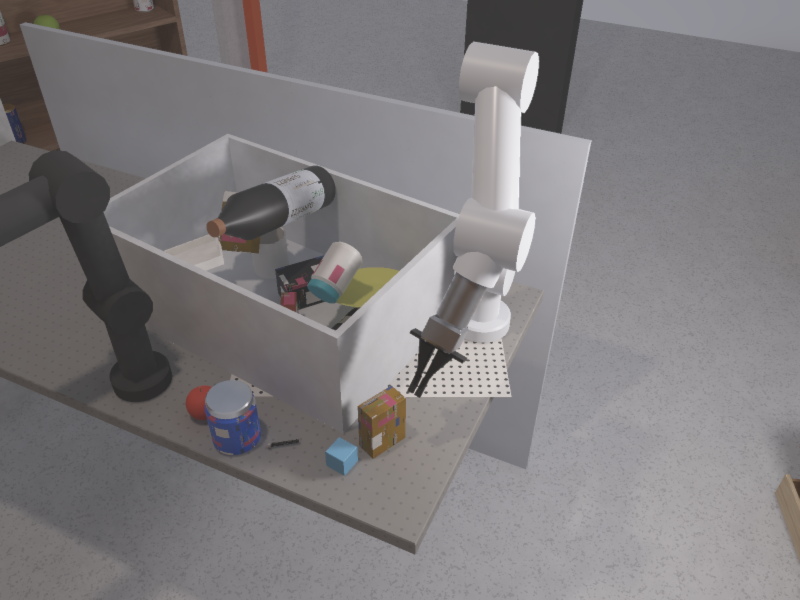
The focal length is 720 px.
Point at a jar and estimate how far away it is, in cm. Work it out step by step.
Position in the image: (232, 417)
Opposite edges: (225, 381), (239, 453)
Apparent size = √((239 − 225)² + (453 − 381)²) = 73 px
Physical size ≈ 12.1 cm
Depth = focal length × physical size ÷ apparent size = 720 × 12.1 ÷ 73 = 119.3 cm
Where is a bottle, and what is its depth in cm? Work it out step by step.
Position in the image: (274, 204)
Opposite edges: (262, 184), (278, 227)
Apparent size = √((278 − 262)² + (227 − 184)²) = 46 px
Physical size ≈ 8.4 cm
Depth = focal length × physical size ÷ apparent size = 720 × 8.4 ÷ 46 = 131.5 cm
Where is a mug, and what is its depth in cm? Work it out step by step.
Position in the image: (271, 254)
Opposite edges: (252, 255), (287, 251)
Apparent size = √((287 − 252)² + (255 − 251)²) = 35 px
Physical size ≈ 7.3 cm
Depth = focal length × physical size ÷ apparent size = 720 × 7.3 ÷ 35 = 150.2 cm
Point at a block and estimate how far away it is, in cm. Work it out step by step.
Position in the image: (341, 456)
Opposite edges: (328, 448), (354, 464)
Apparent size = √((354 − 328)² + (464 − 448)²) = 31 px
Physical size ≈ 5.0 cm
Depth = focal length × physical size ÷ apparent size = 720 × 5.0 ÷ 31 = 116.1 cm
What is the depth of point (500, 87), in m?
1.04
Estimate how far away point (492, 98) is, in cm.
104.1
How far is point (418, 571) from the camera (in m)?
1.89
